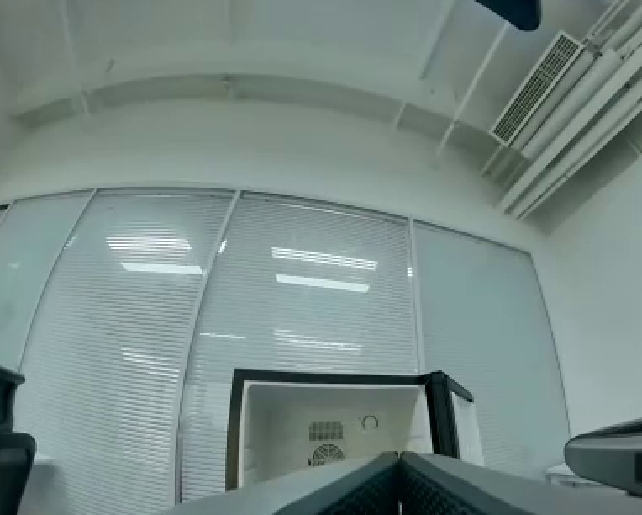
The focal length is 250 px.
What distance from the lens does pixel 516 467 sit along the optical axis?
74.2cm

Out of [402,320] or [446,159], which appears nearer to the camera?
[402,320]

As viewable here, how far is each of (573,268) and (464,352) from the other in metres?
1.26

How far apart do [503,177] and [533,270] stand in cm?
100.8

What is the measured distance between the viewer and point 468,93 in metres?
1.45

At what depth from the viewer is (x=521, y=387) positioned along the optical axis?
3.282ft

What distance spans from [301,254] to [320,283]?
0.20 metres

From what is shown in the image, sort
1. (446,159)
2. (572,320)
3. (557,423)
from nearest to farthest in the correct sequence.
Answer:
(557,423)
(572,320)
(446,159)

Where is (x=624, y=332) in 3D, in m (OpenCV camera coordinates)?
(1.799, 0.331, 0.792)

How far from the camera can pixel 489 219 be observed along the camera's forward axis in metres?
1.74

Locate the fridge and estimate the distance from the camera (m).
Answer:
(274,435), 0.540 m

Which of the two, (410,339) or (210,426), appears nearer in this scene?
(210,426)

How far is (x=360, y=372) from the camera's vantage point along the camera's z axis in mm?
1057

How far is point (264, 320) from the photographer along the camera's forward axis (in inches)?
46.44

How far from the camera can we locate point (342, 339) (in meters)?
1.14

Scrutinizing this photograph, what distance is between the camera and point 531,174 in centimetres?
148.8

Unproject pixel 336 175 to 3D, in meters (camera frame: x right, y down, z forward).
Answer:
(0.094, -0.556, 1.777)

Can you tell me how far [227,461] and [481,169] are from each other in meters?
2.69
